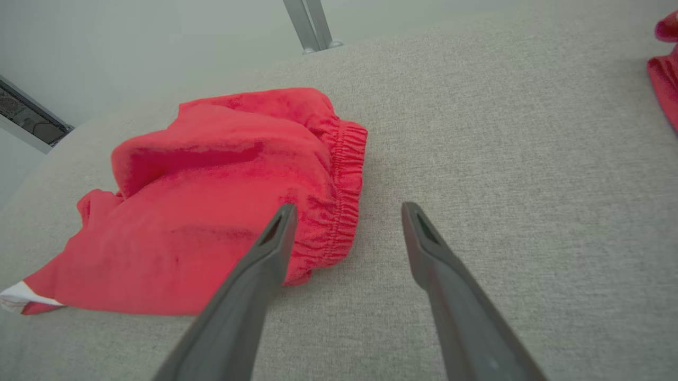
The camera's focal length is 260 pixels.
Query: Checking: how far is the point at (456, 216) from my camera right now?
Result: 160 millimeters
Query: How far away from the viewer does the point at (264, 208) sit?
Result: 133 millimeters
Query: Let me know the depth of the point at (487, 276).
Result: 139 millimeters
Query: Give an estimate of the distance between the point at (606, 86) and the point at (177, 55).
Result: 835 millimeters
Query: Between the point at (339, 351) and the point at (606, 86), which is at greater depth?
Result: The point at (606, 86)
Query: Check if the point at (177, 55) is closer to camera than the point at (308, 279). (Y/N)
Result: N
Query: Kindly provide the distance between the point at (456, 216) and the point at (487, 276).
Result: 38 millimeters
